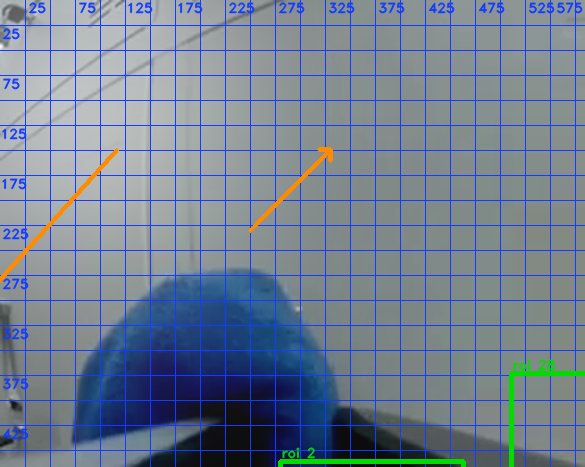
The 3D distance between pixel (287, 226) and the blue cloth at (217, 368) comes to 6.8 cm.
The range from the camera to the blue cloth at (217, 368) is 9.0 cm.
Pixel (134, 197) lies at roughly 18.5 cm from the camera.
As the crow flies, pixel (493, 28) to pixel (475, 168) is 5.8 cm.
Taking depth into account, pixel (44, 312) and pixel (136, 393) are 20.6 cm apart.
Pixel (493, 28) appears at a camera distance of 11.0 cm.
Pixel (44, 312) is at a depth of 22.7 cm.
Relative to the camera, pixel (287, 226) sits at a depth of 14.2 cm.
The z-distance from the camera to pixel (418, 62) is 12.2 cm.
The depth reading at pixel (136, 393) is 8.6 cm.
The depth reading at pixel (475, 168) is 11.1 cm.
